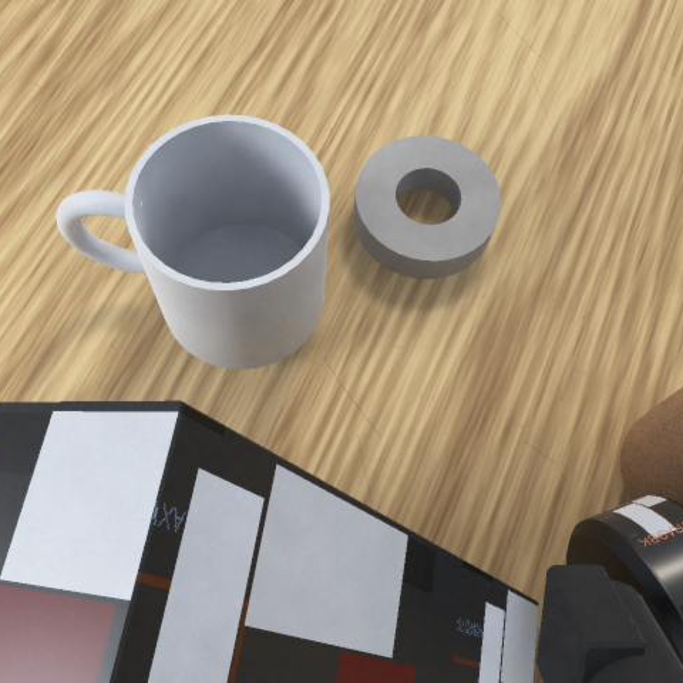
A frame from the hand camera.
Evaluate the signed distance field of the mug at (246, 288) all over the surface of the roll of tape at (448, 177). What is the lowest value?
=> around 2.5 cm
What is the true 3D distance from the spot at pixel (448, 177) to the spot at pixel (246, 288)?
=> around 14.6 cm
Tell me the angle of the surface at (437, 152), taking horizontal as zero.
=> around 0°
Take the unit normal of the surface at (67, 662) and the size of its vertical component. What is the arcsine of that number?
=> around 60°
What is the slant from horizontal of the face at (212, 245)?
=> around 0°
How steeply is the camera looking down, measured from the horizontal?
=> around 68°
